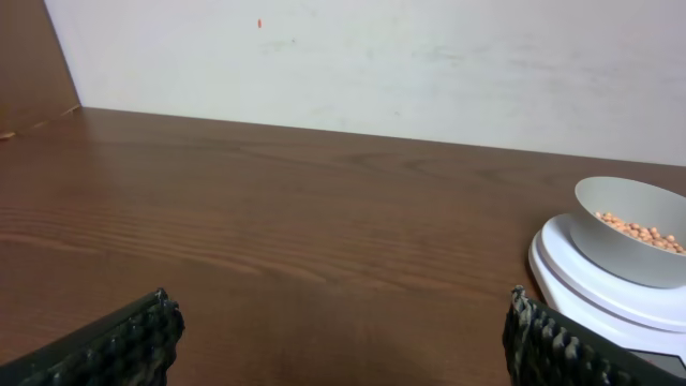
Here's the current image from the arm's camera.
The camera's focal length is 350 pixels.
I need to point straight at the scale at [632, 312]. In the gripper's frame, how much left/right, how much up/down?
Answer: right: 22.5 cm, down: 13.0 cm
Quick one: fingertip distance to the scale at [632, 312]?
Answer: 29.1 cm
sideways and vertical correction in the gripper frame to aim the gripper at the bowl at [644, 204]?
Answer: right: 29.8 cm, down: 8.8 cm
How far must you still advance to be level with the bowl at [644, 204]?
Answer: 23.3 cm
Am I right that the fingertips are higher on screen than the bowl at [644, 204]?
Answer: no
